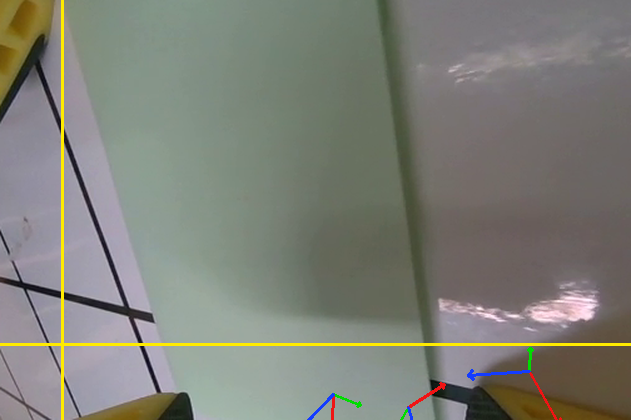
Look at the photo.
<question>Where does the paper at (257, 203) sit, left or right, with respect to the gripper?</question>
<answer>left</answer>
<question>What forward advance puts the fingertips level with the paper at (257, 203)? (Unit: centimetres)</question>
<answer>3.4 cm</answer>
